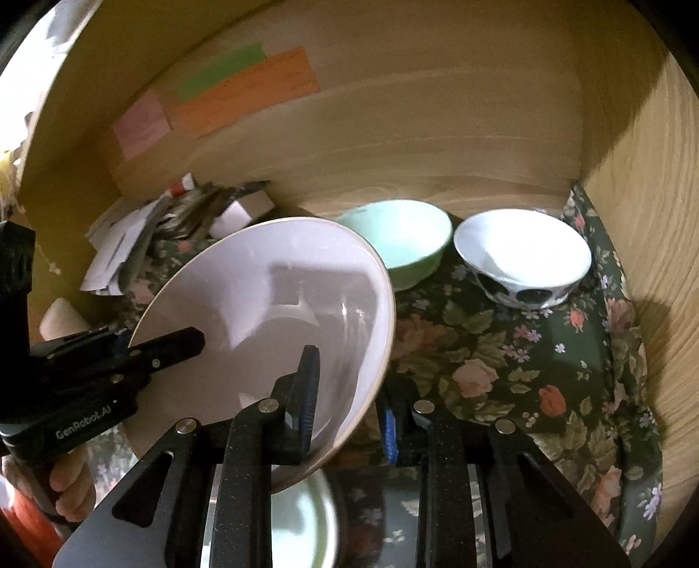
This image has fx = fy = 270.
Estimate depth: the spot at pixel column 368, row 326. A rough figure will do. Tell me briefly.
Roughly 11 centimeters from the viewpoint.
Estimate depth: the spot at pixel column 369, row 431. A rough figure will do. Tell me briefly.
Roughly 18 centimeters from the viewpoint.
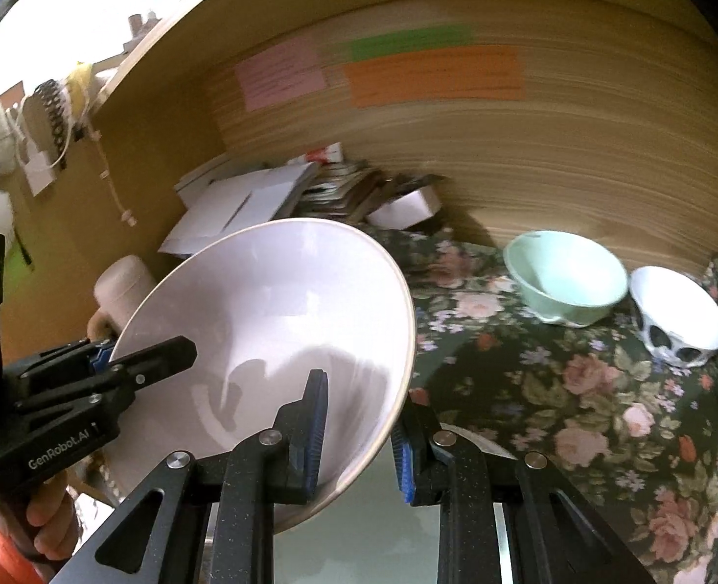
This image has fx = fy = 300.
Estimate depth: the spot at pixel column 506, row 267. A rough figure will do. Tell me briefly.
Roughly 34 centimeters from the viewpoint.
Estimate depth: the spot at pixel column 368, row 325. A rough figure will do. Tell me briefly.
Roughly 13 centimeters from the viewpoint.
